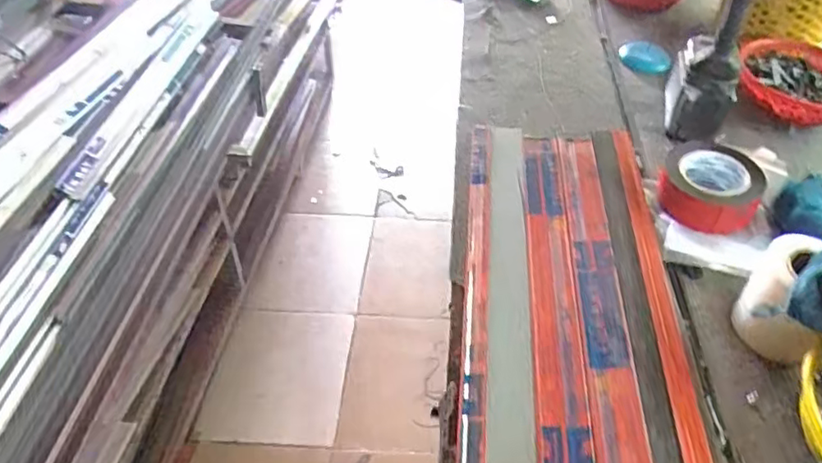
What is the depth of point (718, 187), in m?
0.739
